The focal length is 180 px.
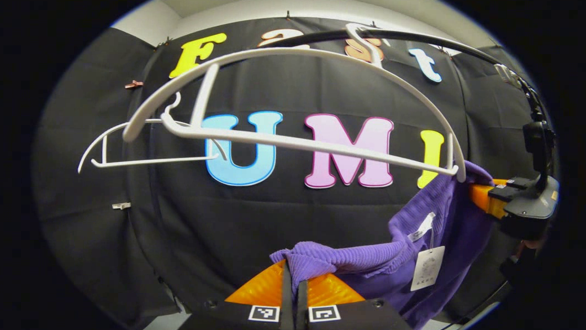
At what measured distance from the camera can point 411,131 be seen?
1.865 feet

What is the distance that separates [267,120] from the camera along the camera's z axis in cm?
59.5

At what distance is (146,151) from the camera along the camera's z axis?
0.621m

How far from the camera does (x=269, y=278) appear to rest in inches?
3.78

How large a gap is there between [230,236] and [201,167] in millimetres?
304

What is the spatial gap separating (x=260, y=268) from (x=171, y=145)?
679mm

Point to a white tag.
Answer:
(427, 268)

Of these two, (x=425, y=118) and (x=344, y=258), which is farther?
(x=425, y=118)

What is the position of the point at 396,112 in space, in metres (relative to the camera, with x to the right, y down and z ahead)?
(0.402, -0.240, 0.577)

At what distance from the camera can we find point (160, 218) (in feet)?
1.927

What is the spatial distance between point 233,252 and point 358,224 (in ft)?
1.551

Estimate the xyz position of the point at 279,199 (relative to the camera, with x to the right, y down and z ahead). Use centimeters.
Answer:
(-4.5, 12.7, 55.7)

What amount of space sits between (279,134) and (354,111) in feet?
0.948

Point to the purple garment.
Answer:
(383,262)

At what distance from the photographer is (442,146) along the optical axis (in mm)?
559

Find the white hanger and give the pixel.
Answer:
(295, 85)

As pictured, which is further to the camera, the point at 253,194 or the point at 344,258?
the point at 253,194

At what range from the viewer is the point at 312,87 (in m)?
0.601

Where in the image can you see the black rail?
(427, 38)

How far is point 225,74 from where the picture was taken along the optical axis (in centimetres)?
61.4
